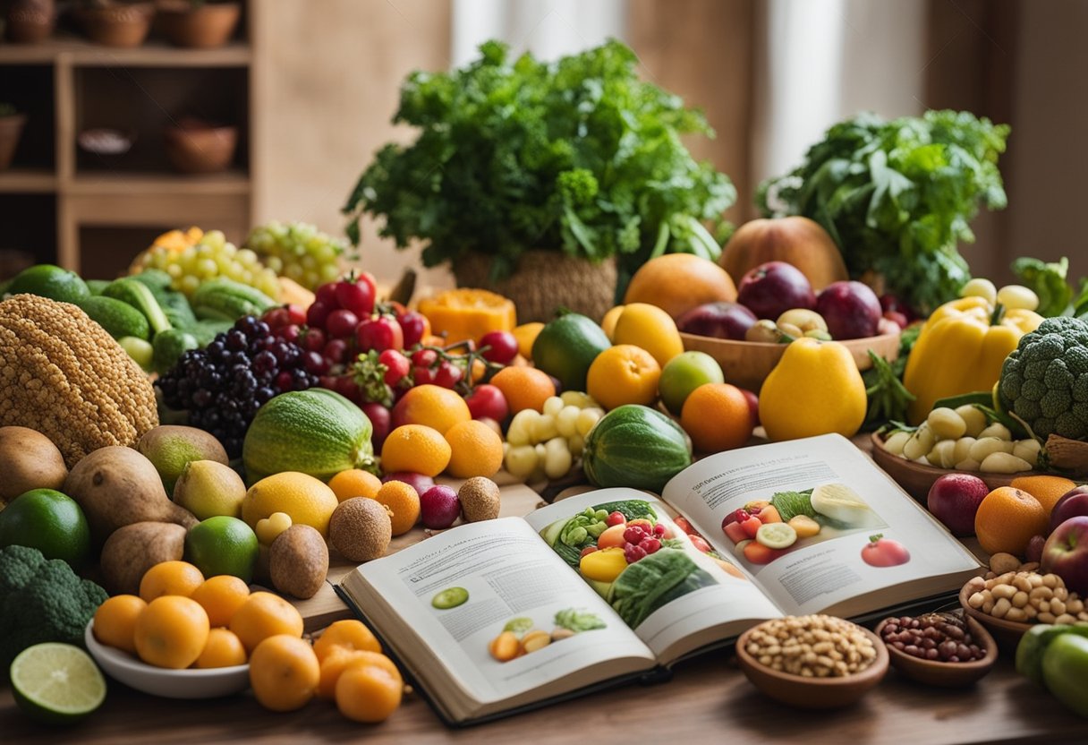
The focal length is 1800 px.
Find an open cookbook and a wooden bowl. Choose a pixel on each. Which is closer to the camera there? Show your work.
Open cookbook: at (650, 574), depth ~ 118.2 cm
Wooden bowl: at (767, 355), depth ~ 152.0 cm
Comparison: 118.2 < 152.0
Answer: open cookbook
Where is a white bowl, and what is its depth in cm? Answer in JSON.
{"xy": [165, 675], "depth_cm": 109.7}
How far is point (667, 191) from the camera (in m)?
1.80
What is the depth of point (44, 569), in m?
1.16
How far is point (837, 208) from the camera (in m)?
1.81
